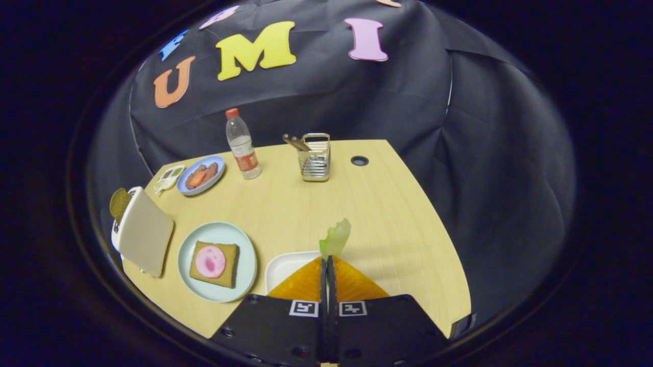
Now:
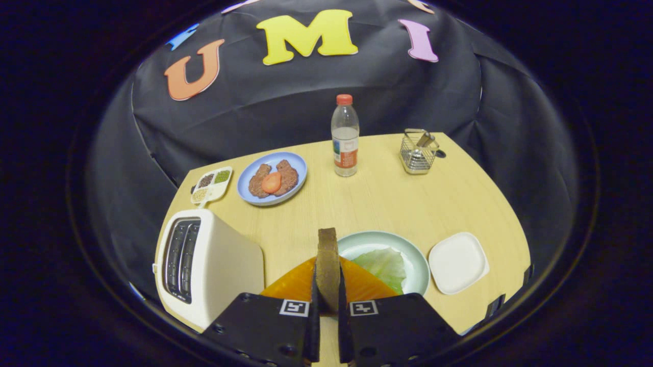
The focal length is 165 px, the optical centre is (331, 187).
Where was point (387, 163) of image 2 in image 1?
[291, 169]
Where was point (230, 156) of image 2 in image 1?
[191, 156]
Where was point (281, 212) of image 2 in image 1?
[194, 202]
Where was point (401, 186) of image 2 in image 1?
[287, 191]
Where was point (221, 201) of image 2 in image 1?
[170, 190]
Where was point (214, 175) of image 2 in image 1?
[173, 170]
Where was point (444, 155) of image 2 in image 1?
[366, 163]
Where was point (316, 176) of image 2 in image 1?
[229, 177]
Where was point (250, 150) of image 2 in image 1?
[205, 152]
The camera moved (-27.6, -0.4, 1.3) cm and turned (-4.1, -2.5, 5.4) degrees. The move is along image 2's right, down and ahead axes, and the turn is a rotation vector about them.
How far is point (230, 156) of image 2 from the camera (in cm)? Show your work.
Match in image 1: (191, 156)
Lens distortion: too large to triangulate
Depth by eye ≈ 65.2 cm
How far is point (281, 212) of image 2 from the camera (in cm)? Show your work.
Match in image 1: (194, 202)
Lens distortion: too large to triangulate
Depth by eye ≈ 37.2 cm
